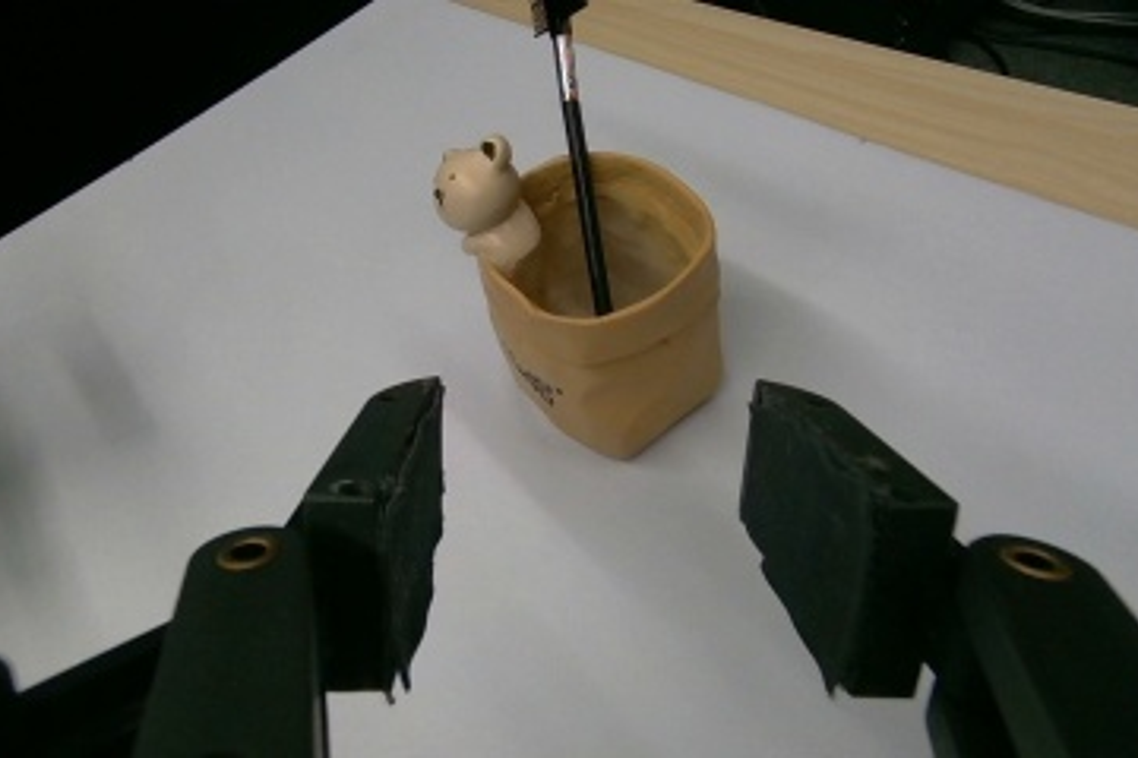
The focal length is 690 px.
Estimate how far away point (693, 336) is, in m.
0.21
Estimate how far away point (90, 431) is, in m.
0.33
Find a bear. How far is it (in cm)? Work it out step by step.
Location: (485, 210)
Edge pixels: (462, 148), (507, 273)
Apparent size = √((507 − 462)² + (273 − 148)²) = 133 px
True size ≈ 3.8 cm
Depth = focal length × true size ÷ apparent size = 690 × 3.8 ÷ 133 = 19.7 cm
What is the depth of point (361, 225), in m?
0.36
